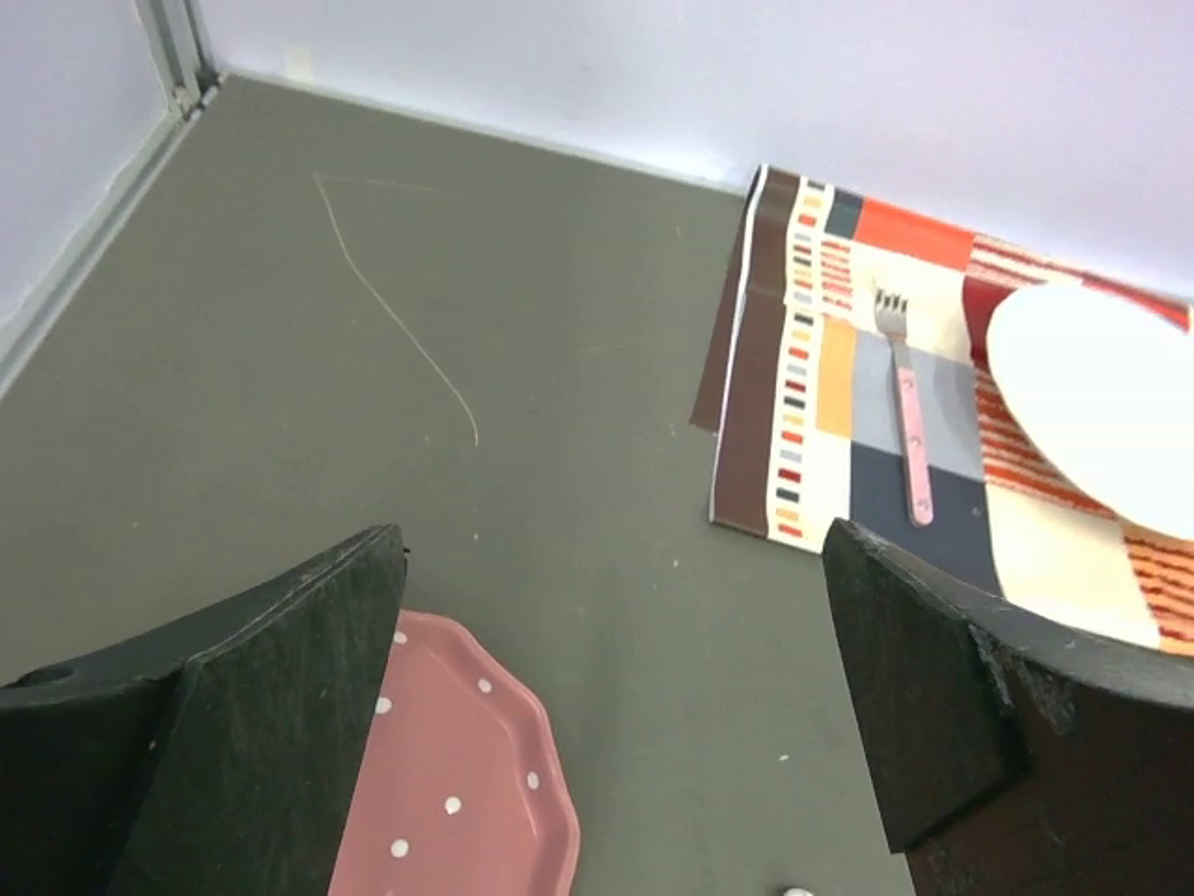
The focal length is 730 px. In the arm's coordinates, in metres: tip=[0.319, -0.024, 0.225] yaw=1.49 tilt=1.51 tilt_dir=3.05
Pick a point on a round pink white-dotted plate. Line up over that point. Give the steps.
Round pink white-dotted plate: at (461, 807)
Spot straight below the gripper: (514, 767)
Error right in the picture ≈ -0.020 m
Error up in the picture ≈ -0.016 m
Picture right, in the arm's axes = (cos(yaw), sin(yaw)) = (cos(1.49), sin(1.49)) = (0.081, 0.997)
Picture up, in the arm's axes = (-sin(yaw), cos(yaw)) = (-0.997, 0.081)
Move = error right · picture right + error up · picture up = -0.020 · (0.081, 0.997) + (-0.016) · (-0.997, 0.081) = (0.014, -0.021) m
Goal = tip + move = (0.319, -0.024) + (0.014, -0.021) = (0.333, -0.045) m
Distance to move = √(0.014² + (-0.021)²) = 0.025 m
Lined up to begin with (within 0.02 m)? 0.025 ≥ 0.02, so no
